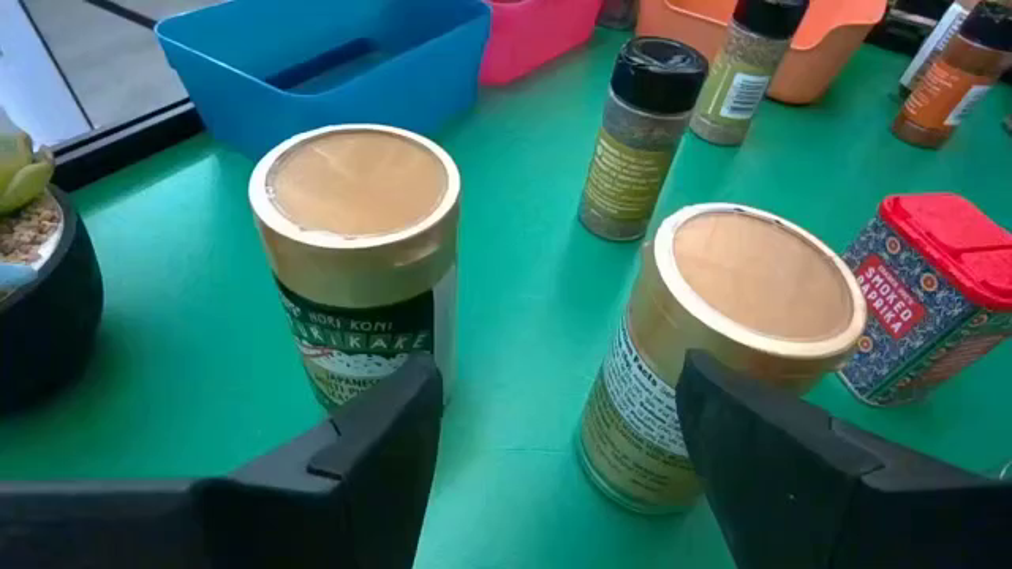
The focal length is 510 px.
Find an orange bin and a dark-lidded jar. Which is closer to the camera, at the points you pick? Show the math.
Orange bin: pixel (816, 65), depth ~ 43.0 cm
Dark-lidded jar: pixel (764, 24), depth ~ 34.3 cm
Comparison: 34.3 < 43.0
Closer to the camera: dark-lidded jar
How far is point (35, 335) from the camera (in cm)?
18.3
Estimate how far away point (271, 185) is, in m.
0.14
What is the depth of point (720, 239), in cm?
15.4
